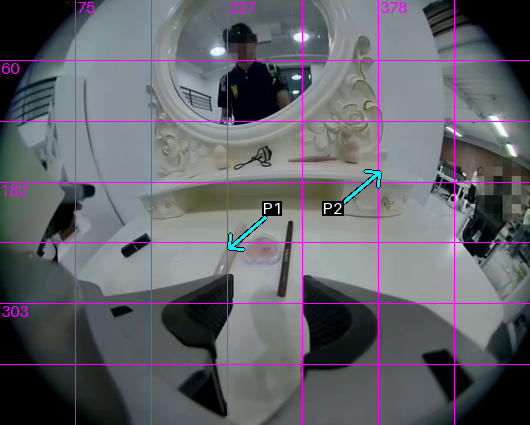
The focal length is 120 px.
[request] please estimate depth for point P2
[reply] 7.0 inches
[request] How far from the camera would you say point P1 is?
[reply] 7.1 inches
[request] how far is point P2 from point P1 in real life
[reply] 11.5 inches
